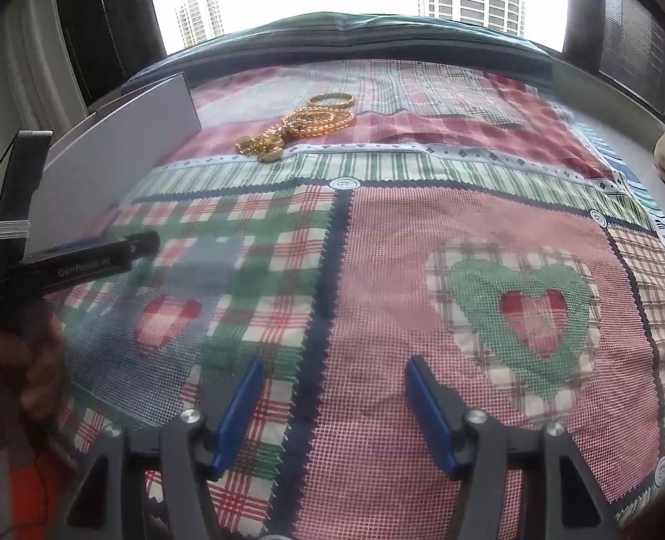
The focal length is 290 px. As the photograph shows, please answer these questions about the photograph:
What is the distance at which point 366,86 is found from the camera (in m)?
0.381

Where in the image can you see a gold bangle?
[331, 99]

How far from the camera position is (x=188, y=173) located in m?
0.258

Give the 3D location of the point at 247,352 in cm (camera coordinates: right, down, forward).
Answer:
(-4.2, 4.0, 13.1)

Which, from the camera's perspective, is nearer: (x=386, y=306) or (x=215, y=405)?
(x=215, y=405)

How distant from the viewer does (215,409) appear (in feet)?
0.243

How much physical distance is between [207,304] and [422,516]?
0.503 feet

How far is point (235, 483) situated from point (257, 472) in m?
0.012

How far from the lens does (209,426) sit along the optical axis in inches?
2.62

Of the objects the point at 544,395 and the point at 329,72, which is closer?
the point at 544,395

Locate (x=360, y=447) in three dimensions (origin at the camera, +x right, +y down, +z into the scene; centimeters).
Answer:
(1.1, 7.3, 10.1)

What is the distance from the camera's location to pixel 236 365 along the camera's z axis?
0.417ft

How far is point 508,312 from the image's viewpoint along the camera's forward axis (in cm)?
13.0

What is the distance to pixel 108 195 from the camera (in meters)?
0.244

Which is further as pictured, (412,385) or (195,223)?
(195,223)

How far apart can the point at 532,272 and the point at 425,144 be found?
0.525ft

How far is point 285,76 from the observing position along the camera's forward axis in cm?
46.4

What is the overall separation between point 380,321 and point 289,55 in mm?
639
